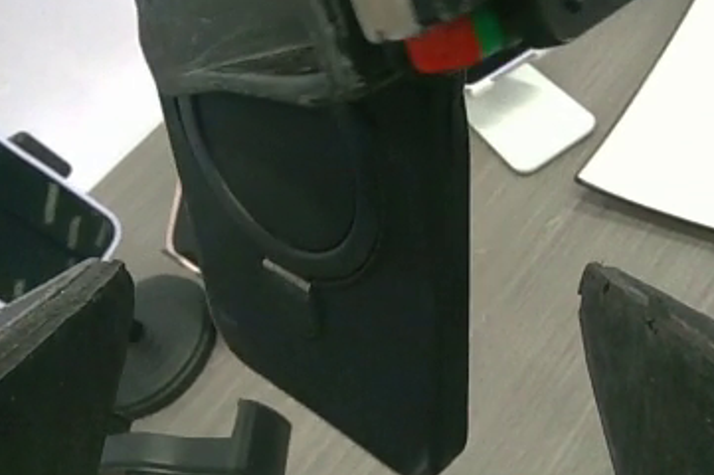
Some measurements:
Query: I want to know the distance between the gripper fingertips and the black phone stand seen at column 171, row 333. Use centimeters. Tell me briefly.
Result: Something like 42.4 cm.
